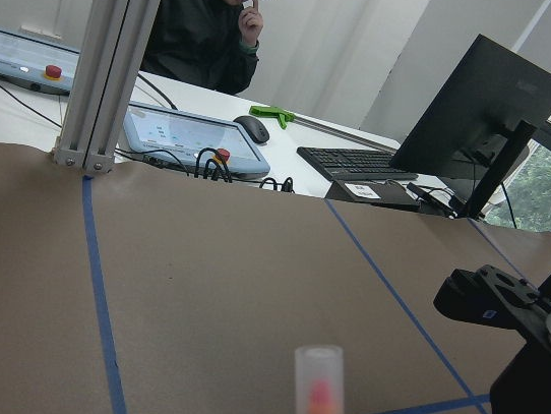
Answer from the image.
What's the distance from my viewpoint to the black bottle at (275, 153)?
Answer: not in view
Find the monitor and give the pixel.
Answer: (481, 116)
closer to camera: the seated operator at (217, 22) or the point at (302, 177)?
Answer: the point at (302, 177)
